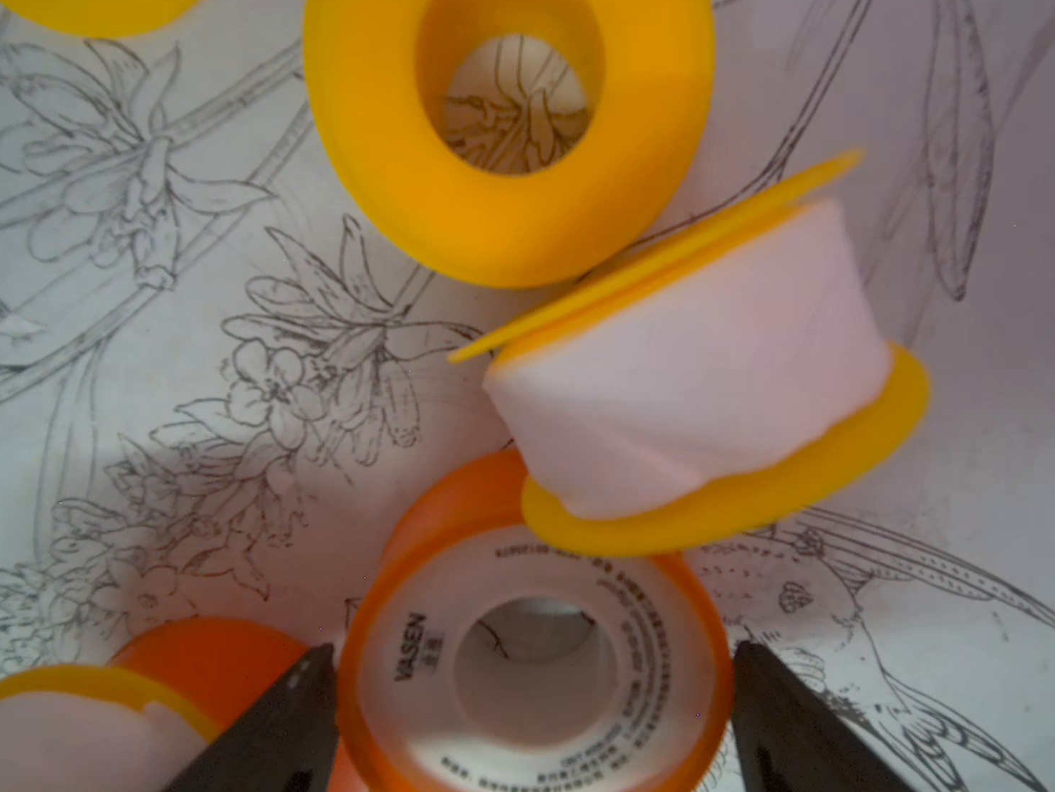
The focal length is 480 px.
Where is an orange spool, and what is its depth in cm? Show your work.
Location: (642, 686)
Opposite edges: (373, 584), (697, 785)
Size in pixels = sqrt((697 - 373)**2 + (785 - 584)**2) = 381 px
Real size ~ 6.7 cm
Distance from the camera = focal length * real size / size in pixels = 480 * 6.7 / 381 = 8.4 cm
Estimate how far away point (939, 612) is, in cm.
11.4
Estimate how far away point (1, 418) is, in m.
0.102
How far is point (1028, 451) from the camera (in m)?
0.107
